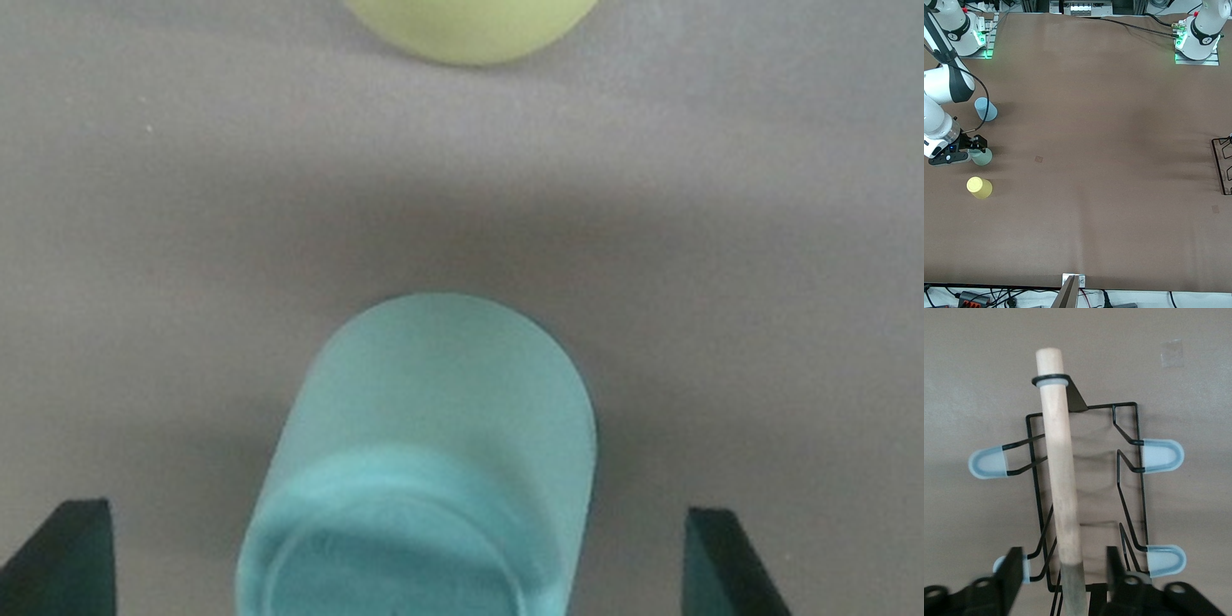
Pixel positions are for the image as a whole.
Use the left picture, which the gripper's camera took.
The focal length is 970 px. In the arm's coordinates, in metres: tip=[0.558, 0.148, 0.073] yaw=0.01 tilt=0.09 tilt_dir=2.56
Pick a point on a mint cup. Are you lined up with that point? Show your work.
Mint cup: at (444, 429)
Where the gripper would land: (408, 532)
Error right in the picture ≈ 0.006 m
Error up in the picture ≈ 0.015 m
Picture right, in the arm's axes = (cos(yaw), sin(yaw)) = (cos(0.01), sin(0.01)) = (1.000, 0.010)
Picture up, in the arm's axes = (-sin(yaw), cos(yaw)) = (-0.010, 1.000)
Move = error right * picture right + error up * picture up = 0.006 * (1.000, 0.010) + 0.015 * (-0.010, 1.000) = (0.006, 0.015) m
Goal = tip + move = (0.558, 0.148) + (0.006, 0.015) = (0.564, 0.163) m
Distance to move = sqrt(0.006^2 + 0.015^2) = 0.016 m
Lined up (within 0.02 m)? 0.016 < 0.02, so yes
